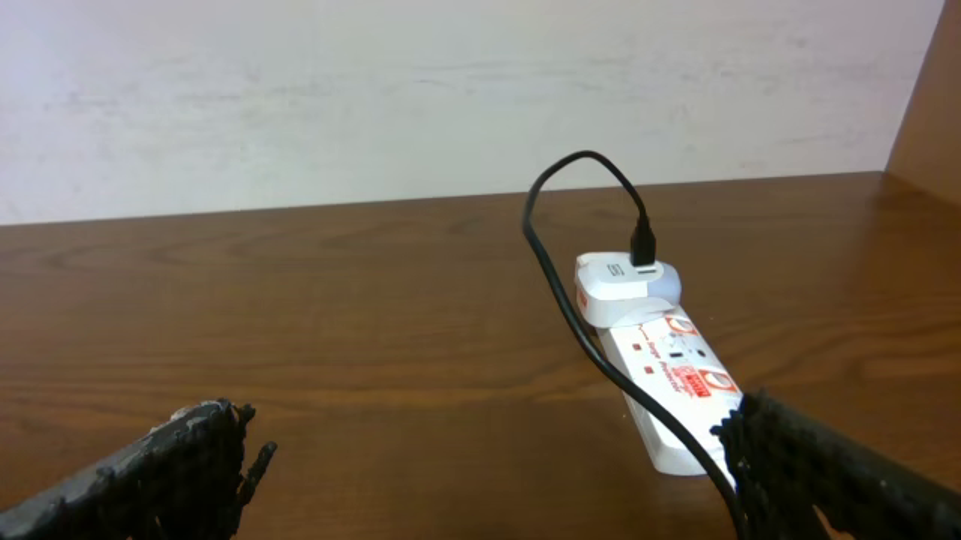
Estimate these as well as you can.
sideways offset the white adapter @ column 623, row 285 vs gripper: right by 3.9 in
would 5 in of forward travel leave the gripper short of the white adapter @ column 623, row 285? yes
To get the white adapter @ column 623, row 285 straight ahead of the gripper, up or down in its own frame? down
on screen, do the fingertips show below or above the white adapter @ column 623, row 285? below
